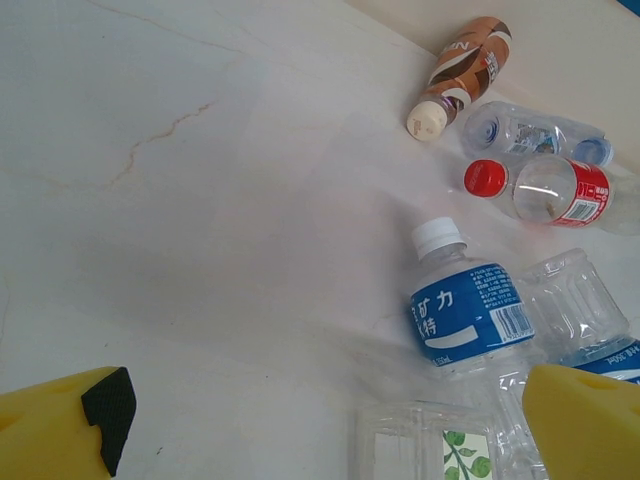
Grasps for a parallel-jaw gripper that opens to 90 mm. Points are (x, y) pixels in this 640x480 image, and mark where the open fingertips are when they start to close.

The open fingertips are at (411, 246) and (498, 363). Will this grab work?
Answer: Yes

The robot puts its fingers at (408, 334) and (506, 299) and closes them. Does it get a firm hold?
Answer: Yes

